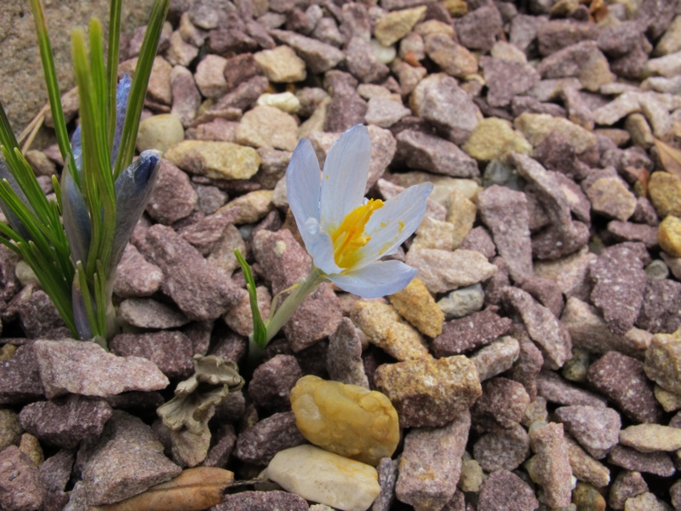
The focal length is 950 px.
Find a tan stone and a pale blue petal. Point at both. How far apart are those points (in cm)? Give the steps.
Tan stone: at (346, 419), depth ≈ 25.8 cm
Pale blue petal: at (132, 199), depth ≈ 24.0 cm
Difference in the image plane ≈ 8.0 cm
Depth difference = 25.8 - 24.0 = 1.8 cm
Distance = sqrt(difference in the image plane^2 + depth difference^2) = sqrt(8.0^2 + 1.8^2) = 8.2 cm
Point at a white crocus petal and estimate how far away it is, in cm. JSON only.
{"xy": [304, 187], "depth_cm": 25.2}
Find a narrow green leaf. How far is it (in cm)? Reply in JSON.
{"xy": [254, 303], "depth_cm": 26.1}
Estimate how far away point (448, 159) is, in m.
0.351
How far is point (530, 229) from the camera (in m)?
0.344
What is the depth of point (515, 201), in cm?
34.0
